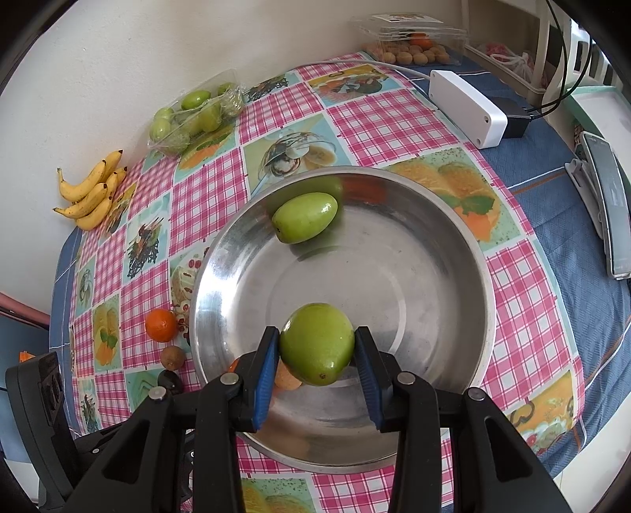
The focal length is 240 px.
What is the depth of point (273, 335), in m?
0.112
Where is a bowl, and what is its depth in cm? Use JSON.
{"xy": [489, 300], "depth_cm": 12.8}
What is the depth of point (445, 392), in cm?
7.3
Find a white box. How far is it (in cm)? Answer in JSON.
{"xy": [467, 109], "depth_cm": 17.9}
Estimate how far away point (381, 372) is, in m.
0.083
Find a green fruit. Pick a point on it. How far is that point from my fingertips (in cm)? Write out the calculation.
Where the fingertips would meet: pixel (316, 338), depth: about 12.9 cm
Green fruit: pixel (317, 343), depth: about 10.0 cm
Ahead = object depth - fingertip depth = 10.0 - 12.9 = -2.9 cm
Right of the fingertips: about 0.0 cm
Down from the fingertips: about -0.6 cm
Straight-line distance = sqrt(ahead^2 + right^2 + down^2) = sqrt((-2.9)^2 + 0.0^2 + (-0.6)^2) = 3.0 cm
